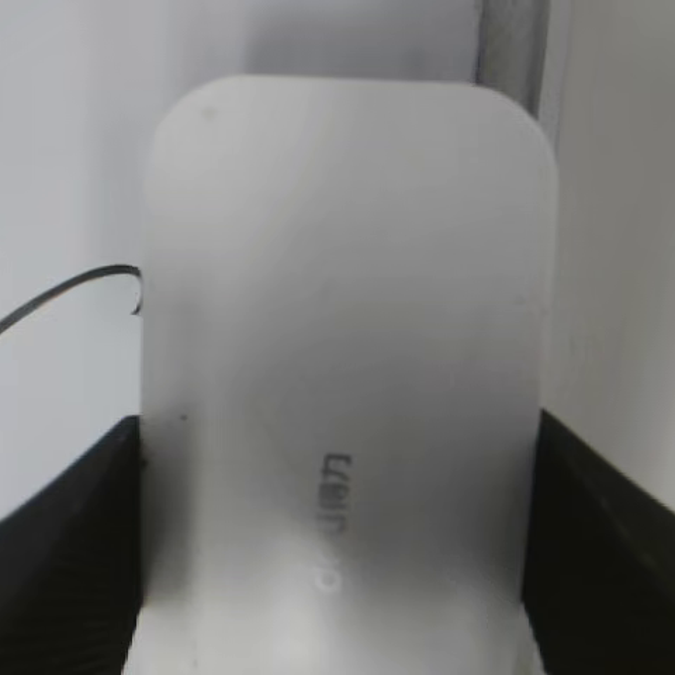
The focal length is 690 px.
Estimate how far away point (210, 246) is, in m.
0.100
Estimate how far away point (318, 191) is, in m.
0.098
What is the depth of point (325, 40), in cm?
15.8
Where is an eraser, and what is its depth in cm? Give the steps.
Position in the image: (342, 353)
Edge pixels: (142, 373), (538, 388)
Apparent size = sqrt((538 - 142)**2 + (388 - 373)**2) = 396 px
True size ~ 5.9 cm
Distance = focal length * true size / apparent size = 690 * 5.9 / 396 = 10.3 cm
